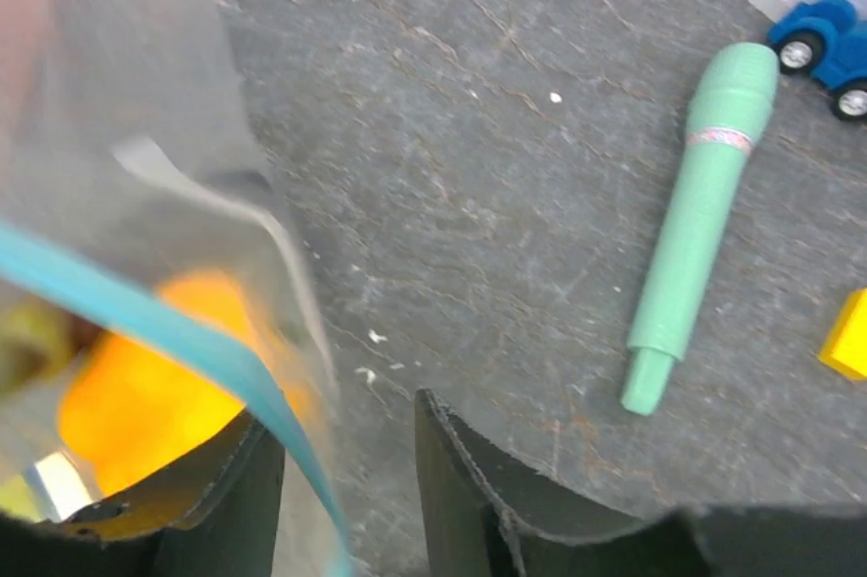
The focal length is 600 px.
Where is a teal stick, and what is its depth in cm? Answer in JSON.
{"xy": [733, 99], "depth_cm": 35.0}
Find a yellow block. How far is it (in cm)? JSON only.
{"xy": [858, 344], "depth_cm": 35.1}
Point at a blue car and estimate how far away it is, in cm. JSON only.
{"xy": [858, 55], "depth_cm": 37.1}
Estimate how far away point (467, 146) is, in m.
0.393
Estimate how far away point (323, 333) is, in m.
0.374
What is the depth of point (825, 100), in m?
0.392
